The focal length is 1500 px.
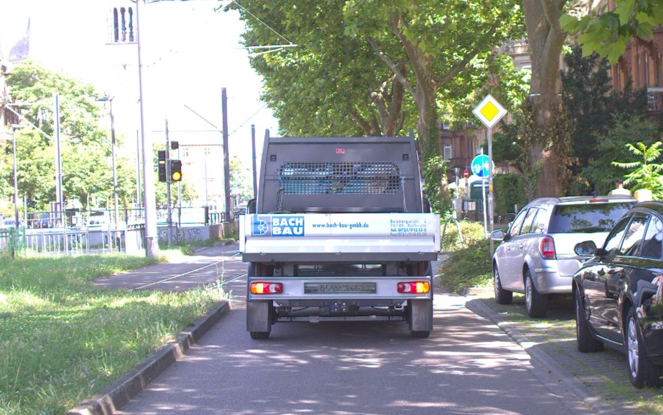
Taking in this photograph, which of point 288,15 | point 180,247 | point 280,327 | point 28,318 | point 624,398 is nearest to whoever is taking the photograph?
point 624,398

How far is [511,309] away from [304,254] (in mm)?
6303

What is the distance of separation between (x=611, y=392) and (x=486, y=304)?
32.3 feet

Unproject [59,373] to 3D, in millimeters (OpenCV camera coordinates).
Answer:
(-2350, 1423, 13006)

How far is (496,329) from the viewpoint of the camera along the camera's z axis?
59.3 feet

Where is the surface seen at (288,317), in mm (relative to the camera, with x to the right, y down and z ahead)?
(-451, 1142, 15721)

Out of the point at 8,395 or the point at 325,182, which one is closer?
the point at 8,395

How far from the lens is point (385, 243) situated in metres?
15.1

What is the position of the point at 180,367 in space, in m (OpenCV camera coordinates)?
(-1.40, 1.48, 13.98)

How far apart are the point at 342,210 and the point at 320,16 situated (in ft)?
94.3

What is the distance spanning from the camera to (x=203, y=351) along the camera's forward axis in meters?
15.7

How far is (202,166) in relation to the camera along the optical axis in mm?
52479

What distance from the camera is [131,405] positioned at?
11240mm

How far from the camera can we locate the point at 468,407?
11.5 m

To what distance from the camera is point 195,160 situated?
52.4m

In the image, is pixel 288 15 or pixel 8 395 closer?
pixel 8 395

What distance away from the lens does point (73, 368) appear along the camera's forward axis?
43.6 feet

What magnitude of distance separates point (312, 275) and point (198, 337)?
202 cm

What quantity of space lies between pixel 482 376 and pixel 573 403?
1873mm

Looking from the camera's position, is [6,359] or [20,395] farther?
[6,359]

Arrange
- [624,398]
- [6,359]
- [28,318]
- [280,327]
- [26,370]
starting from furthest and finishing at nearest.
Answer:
[28,318] > [280,327] > [6,359] > [26,370] > [624,398]

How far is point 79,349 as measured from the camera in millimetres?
14849

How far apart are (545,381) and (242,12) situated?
127 feet
